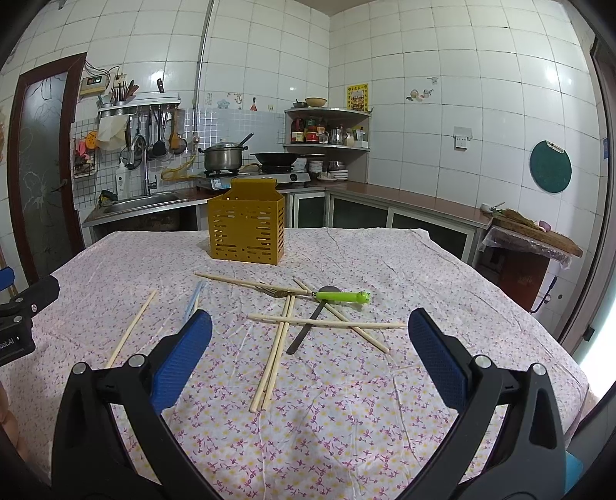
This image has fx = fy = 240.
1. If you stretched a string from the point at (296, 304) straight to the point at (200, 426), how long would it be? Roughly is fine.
It's about 23 cm.
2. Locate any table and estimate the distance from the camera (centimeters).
(443, 269), 47 cm
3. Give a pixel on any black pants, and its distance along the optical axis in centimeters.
I don't see the black pants anywhere in the frame.
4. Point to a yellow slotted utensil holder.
(246, 227)
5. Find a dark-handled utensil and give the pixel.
(308, 327)
